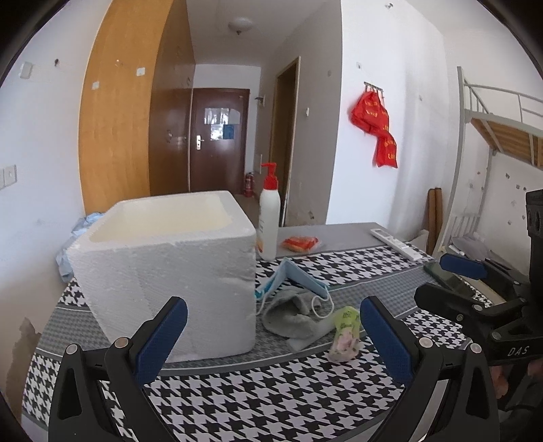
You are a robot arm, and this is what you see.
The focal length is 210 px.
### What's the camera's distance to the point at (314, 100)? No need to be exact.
150 centimeters

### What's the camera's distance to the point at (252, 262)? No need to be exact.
18 centimeters

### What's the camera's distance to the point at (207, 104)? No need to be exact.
302 centimeters

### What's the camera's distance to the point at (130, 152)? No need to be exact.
104 centimeters

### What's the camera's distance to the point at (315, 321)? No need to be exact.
29 centimeters

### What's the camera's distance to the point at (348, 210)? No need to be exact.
158 centimeters

